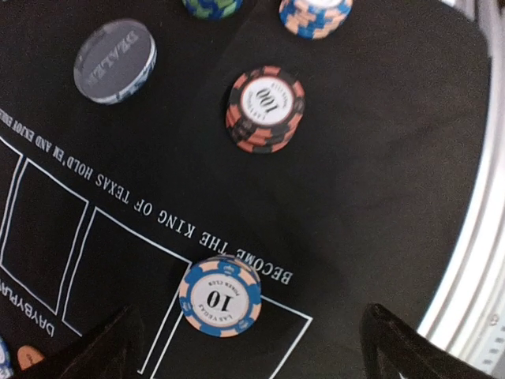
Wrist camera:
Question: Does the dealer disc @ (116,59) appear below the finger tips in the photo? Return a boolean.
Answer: False.

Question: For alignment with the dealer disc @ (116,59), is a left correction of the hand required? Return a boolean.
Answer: true

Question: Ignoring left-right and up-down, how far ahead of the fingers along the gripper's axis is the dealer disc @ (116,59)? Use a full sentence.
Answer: To be level with the dealer disc @ (116,59), the gripper must still advance 10.5 cm.

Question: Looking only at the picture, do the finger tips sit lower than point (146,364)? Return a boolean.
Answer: False.

